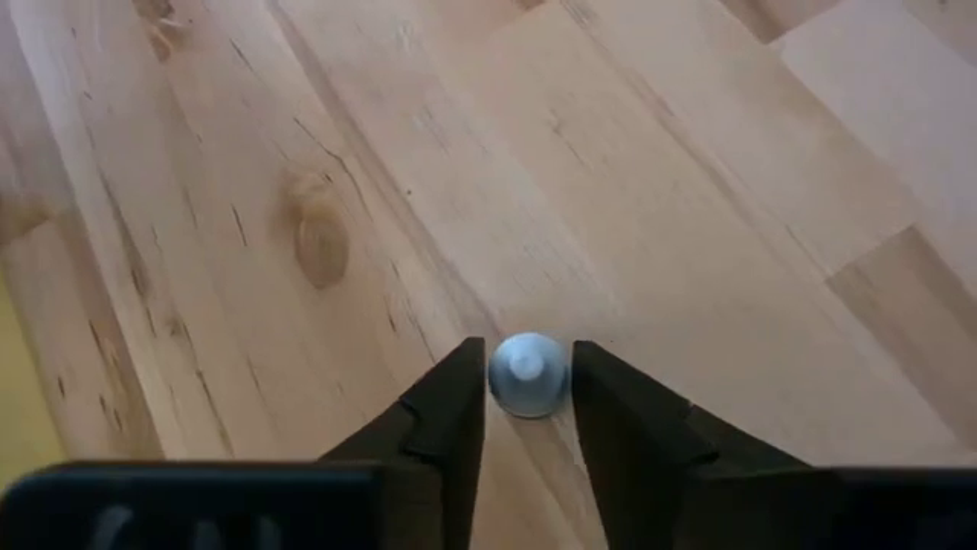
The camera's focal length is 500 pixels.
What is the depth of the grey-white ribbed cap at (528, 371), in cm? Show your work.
Physical span ≈ 1.8 cm
Opposite edges: (528, 333), (528, 417)
Span in pixels = 417 - 333 = 84 px
Depth = focal length · physical span / span in pixels = 500 · 1.8 / 84 = 10.7 cm
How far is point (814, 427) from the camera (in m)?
0.124
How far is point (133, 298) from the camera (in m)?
0.152
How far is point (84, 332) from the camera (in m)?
0.150
